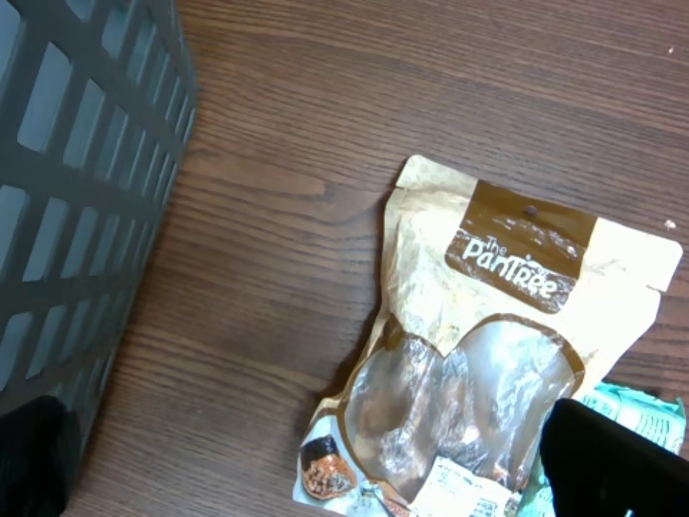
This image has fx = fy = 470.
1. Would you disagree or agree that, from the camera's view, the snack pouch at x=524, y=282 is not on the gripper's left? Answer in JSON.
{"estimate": "agree"}
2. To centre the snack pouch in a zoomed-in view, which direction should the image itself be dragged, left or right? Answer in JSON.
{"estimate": "left"}
